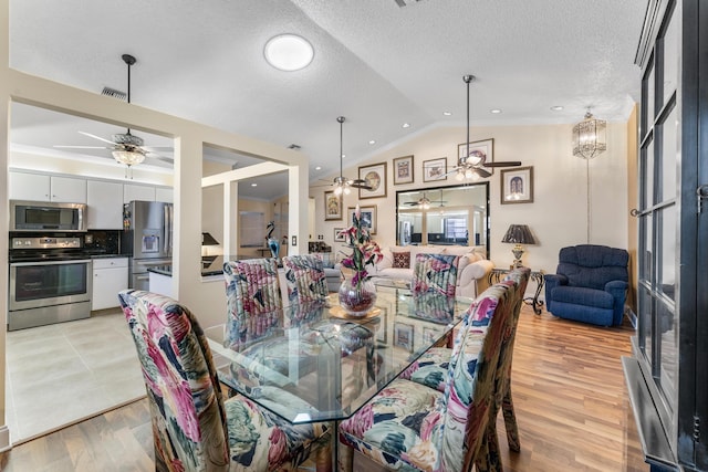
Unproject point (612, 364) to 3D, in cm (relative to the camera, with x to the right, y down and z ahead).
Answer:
(234, 116, 269)

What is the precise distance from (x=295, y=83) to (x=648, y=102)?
3589mm

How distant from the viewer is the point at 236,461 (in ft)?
3.21

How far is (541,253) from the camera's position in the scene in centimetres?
507

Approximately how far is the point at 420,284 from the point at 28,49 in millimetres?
4015

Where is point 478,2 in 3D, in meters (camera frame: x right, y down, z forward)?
(1.00, -1.87, 2.38)

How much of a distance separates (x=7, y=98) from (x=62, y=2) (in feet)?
3.69

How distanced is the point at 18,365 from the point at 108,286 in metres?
1.86

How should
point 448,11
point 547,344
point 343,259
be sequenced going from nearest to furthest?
point 343,259, point 448,11, point 547,344

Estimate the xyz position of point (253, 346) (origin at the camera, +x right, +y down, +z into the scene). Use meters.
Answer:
(-0.55, 0.61, 1.63)

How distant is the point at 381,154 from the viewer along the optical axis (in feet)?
23.0

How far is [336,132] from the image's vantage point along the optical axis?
18.5 ft

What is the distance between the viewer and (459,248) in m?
5.74

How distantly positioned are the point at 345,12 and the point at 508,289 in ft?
9.48

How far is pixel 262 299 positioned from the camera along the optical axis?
7.32 ft

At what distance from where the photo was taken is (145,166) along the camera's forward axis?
5.27 m

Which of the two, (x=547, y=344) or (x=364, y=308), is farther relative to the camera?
(x=547, y=344)

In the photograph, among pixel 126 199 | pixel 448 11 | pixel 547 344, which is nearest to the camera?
pixel 448 11

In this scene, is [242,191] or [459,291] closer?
[459,291]

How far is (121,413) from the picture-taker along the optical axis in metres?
1.96

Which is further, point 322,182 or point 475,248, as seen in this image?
point 322,182

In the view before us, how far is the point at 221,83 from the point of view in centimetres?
354

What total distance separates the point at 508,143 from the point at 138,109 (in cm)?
545
